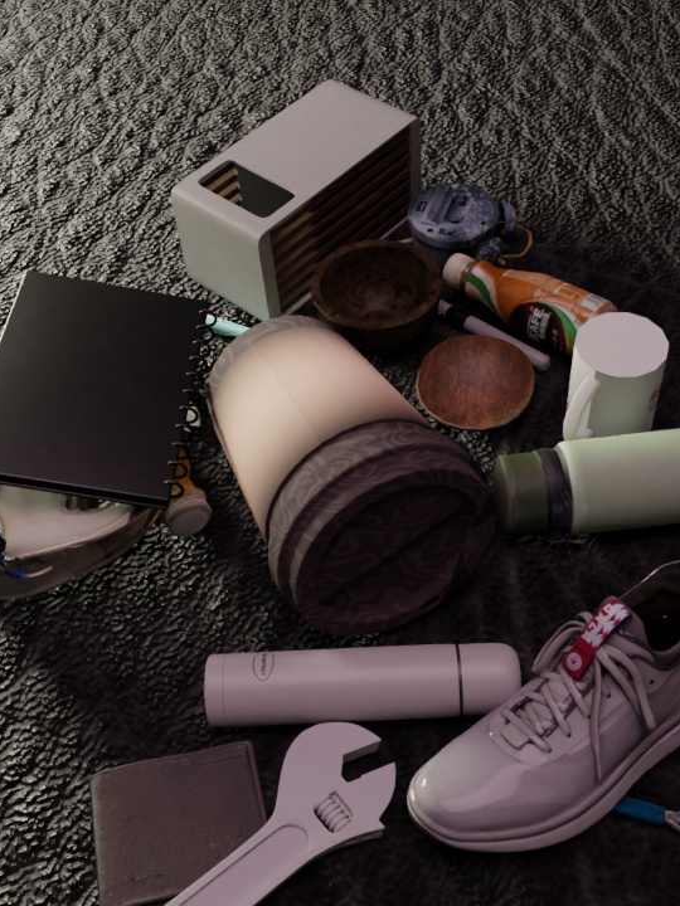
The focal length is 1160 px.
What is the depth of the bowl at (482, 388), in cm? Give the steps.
Edges: (415, 383), (535, 383)
Real size across the line of sight ≈ 10.6 cm
Size in pixels = 535 - 415 = 120 px
Distance from the camera = focal length · real size / size in pixels = 1160 · 10.6 / 120 = 102.5 cm
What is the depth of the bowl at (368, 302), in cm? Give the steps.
Edges: (310, 293), (441, 293)
Real size across the line of sight ≈ 12.2 cm
Size in pixels = 441 - 310 = 131 px
Distance from the camera = focal length · real size / size in pixels = 1160 · 12.2 / 131 = 108.0 cm
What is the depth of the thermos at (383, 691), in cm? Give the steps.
Edges: (203, 691), (520, 677)
Real size across the line of sight ≈ 22.9 cm
Size in pixels = √((520 - 203)² + (691 - 677)²) = 317 px
Distance from the camera = focal length · real size / size in pixels = 1160 · 22.9 / 317 = 83.8 cm
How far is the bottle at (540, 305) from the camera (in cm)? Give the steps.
Edges: (444, 267), (582, 325)
Real size across the line of sight ≈ 13.9 cm
Size in pixels = √((582 - 444)² + (325 - 267)²) = 150 px
Distance from the camera = focal length · real size / size in pixels = 1160 · 13.9 / 150 = 107.5 cm
